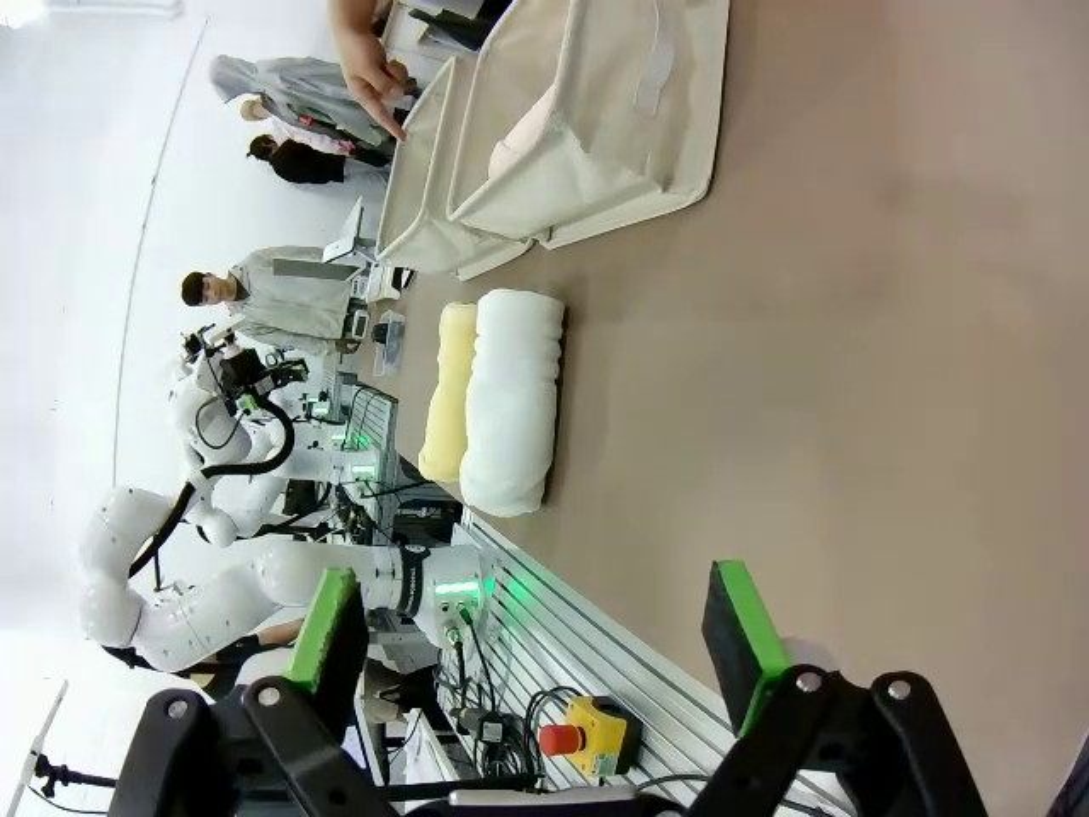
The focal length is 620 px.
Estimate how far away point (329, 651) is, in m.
0.108
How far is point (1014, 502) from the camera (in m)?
0.207
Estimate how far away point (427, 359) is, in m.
1.048
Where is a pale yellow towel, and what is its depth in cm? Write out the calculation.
Position in the image: (444, 434)
Edges: (438, 481), (465, 303)
Span in the image = √((465 − 438)² + (481 − 303)²) = 180 px
Actual span ≈ 20.8 cm
Distance from the camera = focal length × actual span / span in the image = 620 × 20.8 / 180 = 71.6 cm
